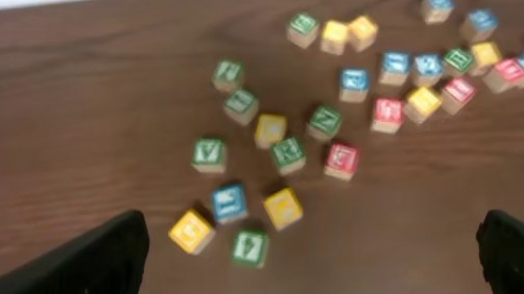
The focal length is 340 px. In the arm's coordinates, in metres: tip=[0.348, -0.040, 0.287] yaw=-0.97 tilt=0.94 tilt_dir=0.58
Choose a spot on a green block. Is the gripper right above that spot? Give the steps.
Green block: at (249, 246)
Going straight down, the gripper lands at: (298, 270)
Gap right in the picture ~ -0.049 m
Gap up in the picture ~ 0.020 m
Picture right, in the arm's axes = (cos(yaw), sin(yaw)) = (cos(-0.97), sin(-0.97)) = (0.565, -0.825)
Picture up, in the arm's axes = (-sin(yaw), cos(yaw)) = (0.825, 0.565)
Move = gap right * picture right + gap up * picture up = -0.049 * (0.565, -0.825) + 0.020 * (0.825, 0.565) = (-0.011, 0.052) m
Target = tip + move = (0.348, -0.040) + (-0.011, 0.052) = (0.337, 0.012) m
Length of the move = sqrt((-0.011)**2 + 0.052**2) = 0.053 m
Lined up (within 0.02 m)? 0.053 >= 0.02, so no
